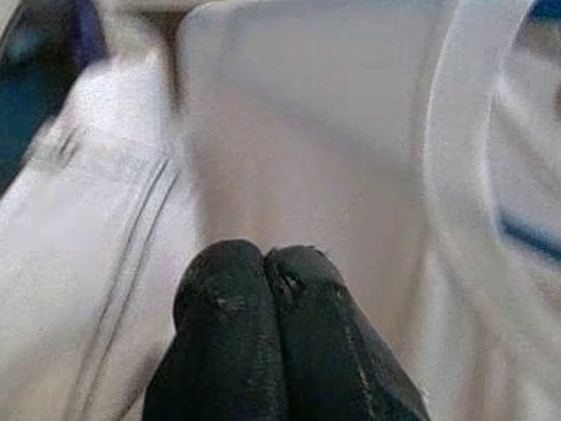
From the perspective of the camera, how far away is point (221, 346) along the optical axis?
65 millimetres

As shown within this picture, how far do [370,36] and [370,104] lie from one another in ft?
0.087

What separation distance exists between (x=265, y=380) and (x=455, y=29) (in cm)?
18.4

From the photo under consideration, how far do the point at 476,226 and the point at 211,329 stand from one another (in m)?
0.185

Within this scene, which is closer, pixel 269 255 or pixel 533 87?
pixel 269 255

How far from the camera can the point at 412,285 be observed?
238 mm

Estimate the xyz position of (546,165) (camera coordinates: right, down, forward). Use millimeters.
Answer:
(96, -16, 219)

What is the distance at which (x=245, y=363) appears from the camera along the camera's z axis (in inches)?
2.52

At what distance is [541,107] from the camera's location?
0.212m

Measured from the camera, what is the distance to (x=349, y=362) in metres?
0.065

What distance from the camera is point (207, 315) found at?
69 mm

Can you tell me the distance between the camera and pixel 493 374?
23.7cm

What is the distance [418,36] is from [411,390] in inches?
7.14

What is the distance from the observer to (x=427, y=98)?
223 millimetres

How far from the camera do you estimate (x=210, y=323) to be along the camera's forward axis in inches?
2.68

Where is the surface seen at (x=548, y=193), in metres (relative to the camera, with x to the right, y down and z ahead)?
(0.099, -0.006, 0.223)

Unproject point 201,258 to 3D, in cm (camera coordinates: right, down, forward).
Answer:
(-1.1, 0.7, 7.9)

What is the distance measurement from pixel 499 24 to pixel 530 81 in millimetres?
23

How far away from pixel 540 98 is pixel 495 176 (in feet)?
0.104

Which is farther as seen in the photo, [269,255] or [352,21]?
[352,21]
